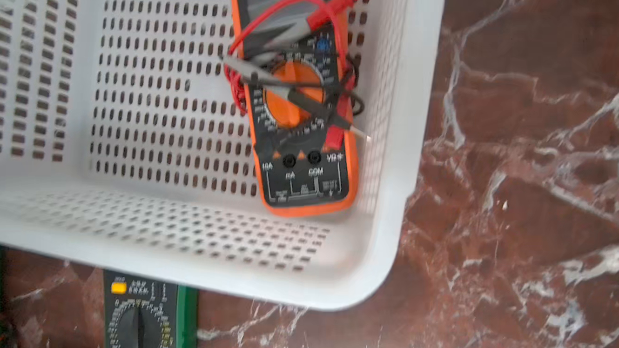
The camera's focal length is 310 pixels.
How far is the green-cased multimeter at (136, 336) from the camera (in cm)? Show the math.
Actual size: about 8.0 cm
Edge pixels: (104, 336), (195, 336)
Size in the image = 195 - 104 = 91 px
Depth = focal length * actual size / size in the image = 310 * 8.0 / 91 = 27.3 cm
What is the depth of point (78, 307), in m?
0.318
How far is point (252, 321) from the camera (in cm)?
28.6
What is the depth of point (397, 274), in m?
0.262
